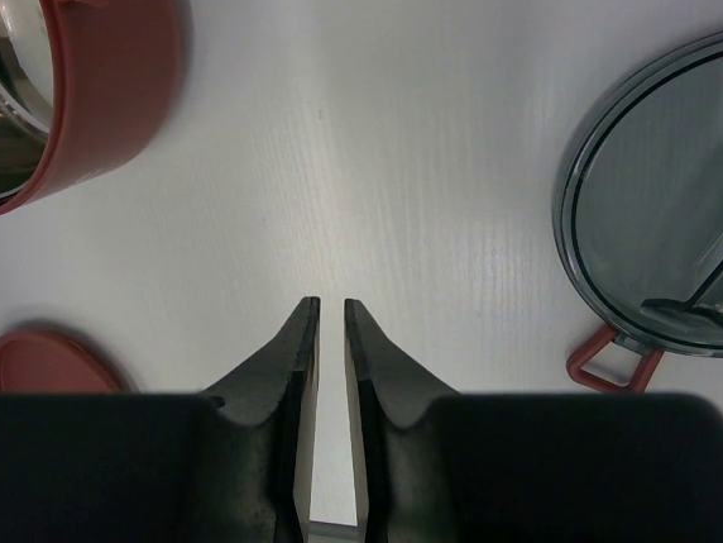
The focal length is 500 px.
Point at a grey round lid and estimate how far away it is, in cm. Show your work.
Position in the image: (644, 213)
Edges: (645, 68), (645, 342)
Apparent span = 342 - 68 = 274 px
Actual span ~ 12.4 cm
Distance = focal length * actual span / apparent span = 500 * 12.4 / 274 = 22.6 cm
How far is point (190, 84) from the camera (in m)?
0.258
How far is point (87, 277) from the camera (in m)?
0.327
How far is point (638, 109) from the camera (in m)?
0.202
